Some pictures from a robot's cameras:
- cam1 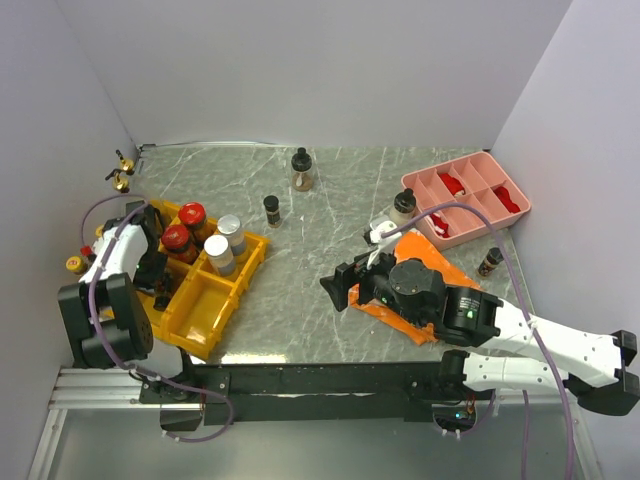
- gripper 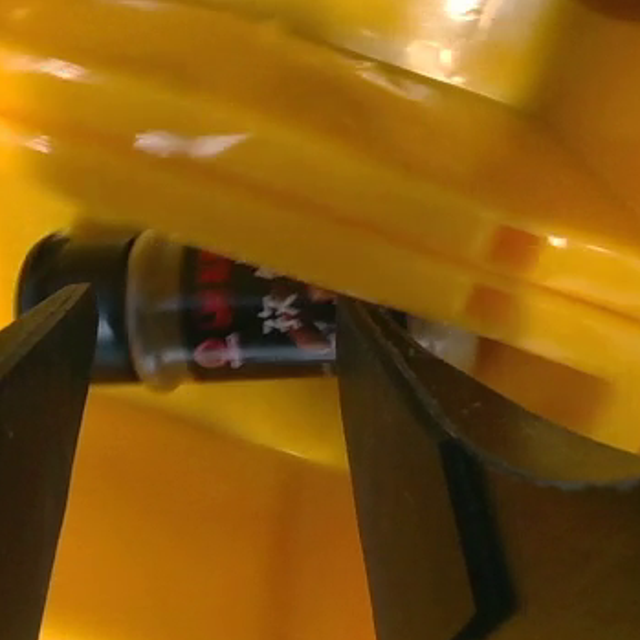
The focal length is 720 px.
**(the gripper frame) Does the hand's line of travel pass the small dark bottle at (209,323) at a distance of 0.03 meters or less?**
yes

